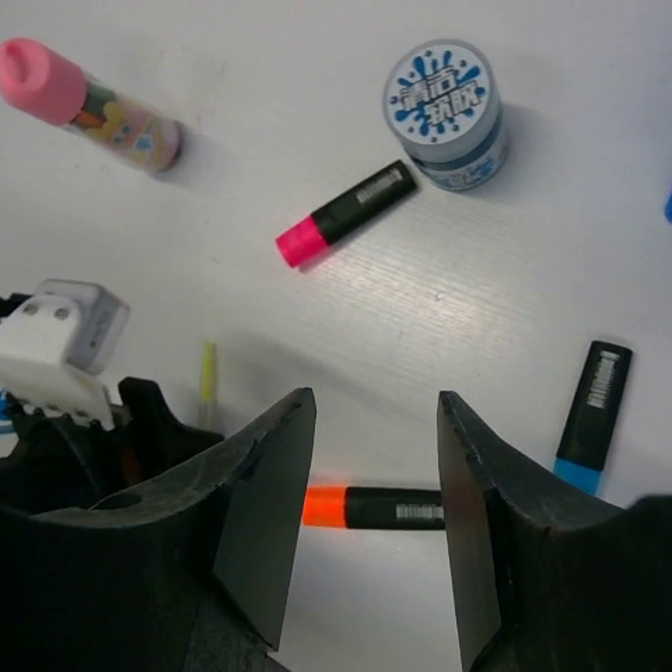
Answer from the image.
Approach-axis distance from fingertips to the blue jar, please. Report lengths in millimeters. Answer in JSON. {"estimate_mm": 204}
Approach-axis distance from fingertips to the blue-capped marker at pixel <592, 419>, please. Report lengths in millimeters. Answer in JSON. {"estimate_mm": 84}
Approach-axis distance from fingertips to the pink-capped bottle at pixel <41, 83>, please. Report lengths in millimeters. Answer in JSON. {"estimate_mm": 237}
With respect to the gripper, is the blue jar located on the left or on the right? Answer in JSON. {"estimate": "right"}
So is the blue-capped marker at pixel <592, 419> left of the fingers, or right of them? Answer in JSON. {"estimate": "right"}
